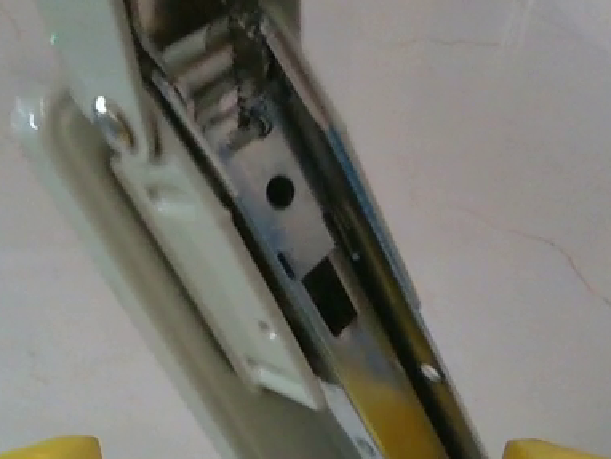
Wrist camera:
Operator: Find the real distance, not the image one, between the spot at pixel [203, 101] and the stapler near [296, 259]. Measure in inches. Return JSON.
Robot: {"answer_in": 0.8}
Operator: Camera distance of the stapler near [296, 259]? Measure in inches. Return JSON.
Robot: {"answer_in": 2.9}
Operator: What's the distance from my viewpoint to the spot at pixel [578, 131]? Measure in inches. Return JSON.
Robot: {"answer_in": 17.7}
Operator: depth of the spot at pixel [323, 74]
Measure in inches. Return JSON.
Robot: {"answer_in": 19.2}
